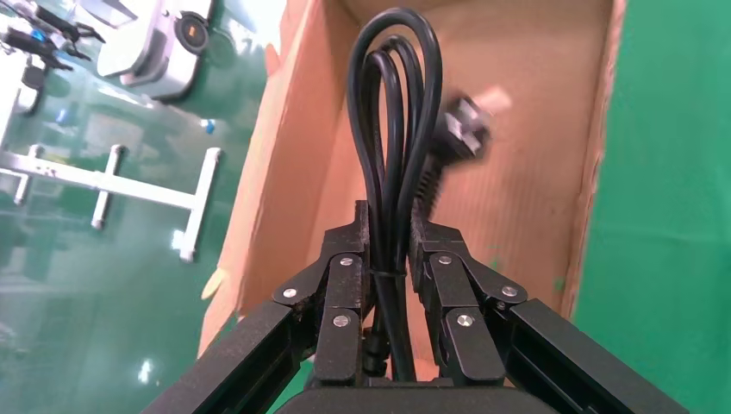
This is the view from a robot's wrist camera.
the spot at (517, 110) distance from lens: 24.6 centimeters
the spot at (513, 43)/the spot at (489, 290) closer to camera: the spot at (489, 290)
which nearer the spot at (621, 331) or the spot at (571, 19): the spot at (621, 331)
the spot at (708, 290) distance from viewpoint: 17.6 centimeters
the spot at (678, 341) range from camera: 17.8 centimeters
